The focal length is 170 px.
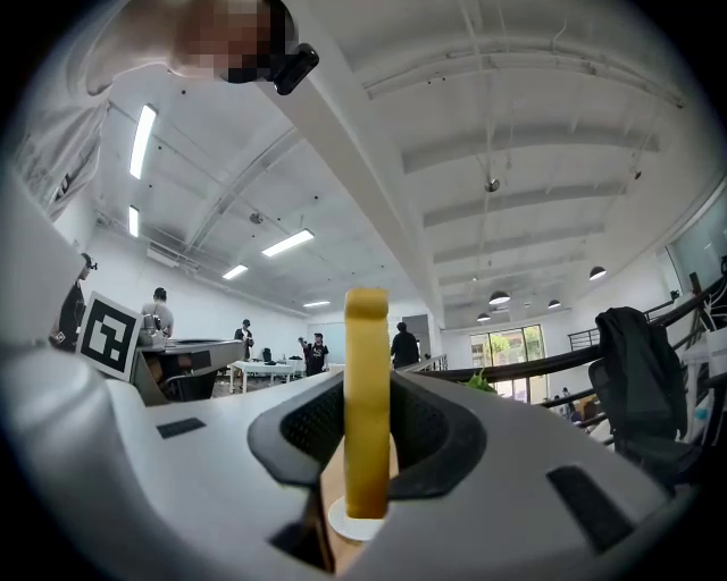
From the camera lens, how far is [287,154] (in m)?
2.020

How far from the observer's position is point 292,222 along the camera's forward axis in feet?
11.195

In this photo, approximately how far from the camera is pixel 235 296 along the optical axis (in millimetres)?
5248

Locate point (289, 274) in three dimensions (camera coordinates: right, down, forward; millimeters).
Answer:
(-2660, -514, 5628)

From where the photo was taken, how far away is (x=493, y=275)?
4876 mm

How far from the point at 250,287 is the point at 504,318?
916.5cm

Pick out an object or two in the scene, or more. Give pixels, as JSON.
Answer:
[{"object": "plate", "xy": [361, 527]}, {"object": "bread", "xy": [367, 386]}]

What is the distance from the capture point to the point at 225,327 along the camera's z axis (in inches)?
187.92

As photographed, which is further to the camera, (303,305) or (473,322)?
(303,305)

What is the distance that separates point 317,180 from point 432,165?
5.917 ft

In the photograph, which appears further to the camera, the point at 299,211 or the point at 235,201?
the point at 299,211

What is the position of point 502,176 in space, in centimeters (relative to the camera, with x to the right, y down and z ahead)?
(232.7, -192.6, 216.9)

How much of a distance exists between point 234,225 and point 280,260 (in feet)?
5.685

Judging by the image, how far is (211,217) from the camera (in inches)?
107.41

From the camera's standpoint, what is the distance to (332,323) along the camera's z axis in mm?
6415

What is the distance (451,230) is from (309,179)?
319.3 centimetres

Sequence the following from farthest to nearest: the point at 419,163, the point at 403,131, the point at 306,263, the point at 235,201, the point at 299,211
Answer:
1. the point at 306,263
2. the point at 299,211
3. the point at 235,201
4. the point at 419,163
5. the point at 403,131

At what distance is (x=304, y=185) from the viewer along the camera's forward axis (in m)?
2.573
